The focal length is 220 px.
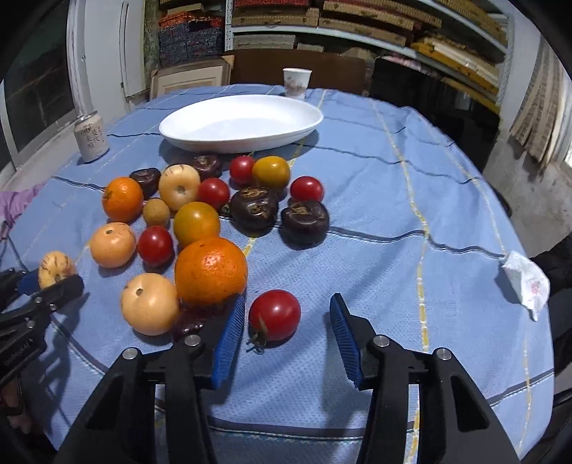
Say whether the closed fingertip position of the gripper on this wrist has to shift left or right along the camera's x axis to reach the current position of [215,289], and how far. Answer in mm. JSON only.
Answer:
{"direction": "left", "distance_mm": 40}

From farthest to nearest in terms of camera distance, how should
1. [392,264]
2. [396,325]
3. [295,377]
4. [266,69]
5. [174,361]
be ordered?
[266,69]
[392,264]
[396,325]
[295,377]
[174,361]

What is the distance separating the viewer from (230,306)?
10.3 centimetres

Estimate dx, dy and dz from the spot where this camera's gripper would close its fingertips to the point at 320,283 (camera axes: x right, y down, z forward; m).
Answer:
(0.023, -0.008, 0.026)

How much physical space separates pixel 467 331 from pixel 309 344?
136 mm

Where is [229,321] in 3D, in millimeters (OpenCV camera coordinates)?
(-26, 35, 92)

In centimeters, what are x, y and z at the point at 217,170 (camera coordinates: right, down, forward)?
(-7.6, -8.0, 22.3)

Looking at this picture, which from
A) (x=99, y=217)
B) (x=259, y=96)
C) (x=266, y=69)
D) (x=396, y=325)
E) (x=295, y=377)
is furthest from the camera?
(x=266, y=69)

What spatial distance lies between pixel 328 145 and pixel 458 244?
22.5 centimetres

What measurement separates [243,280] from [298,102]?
366mm

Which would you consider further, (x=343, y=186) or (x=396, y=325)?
(x=343, y=186)

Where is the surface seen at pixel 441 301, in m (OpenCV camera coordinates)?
(0.128, 0.048, 0.145)

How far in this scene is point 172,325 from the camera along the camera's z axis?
0.359ft

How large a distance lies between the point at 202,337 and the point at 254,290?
7.2cm

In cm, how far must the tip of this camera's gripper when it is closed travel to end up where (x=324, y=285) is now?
3.6

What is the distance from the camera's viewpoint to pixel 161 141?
0.982 feet

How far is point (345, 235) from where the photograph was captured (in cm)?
18.7

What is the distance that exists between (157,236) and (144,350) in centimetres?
8.2

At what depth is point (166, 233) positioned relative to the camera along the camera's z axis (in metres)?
0.148

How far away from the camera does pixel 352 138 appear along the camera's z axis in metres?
0.334

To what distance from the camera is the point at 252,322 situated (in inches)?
4.55

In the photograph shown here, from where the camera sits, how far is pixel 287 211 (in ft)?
0.571

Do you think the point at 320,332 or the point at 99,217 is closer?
the point at 320,332

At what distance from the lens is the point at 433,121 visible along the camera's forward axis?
191.0 cm

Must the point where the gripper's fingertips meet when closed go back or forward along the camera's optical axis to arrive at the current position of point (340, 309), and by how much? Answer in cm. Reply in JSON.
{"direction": "back", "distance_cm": 3.1}

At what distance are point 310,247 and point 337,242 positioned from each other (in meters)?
0.024

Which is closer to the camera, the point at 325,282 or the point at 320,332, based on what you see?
the point at 320,332
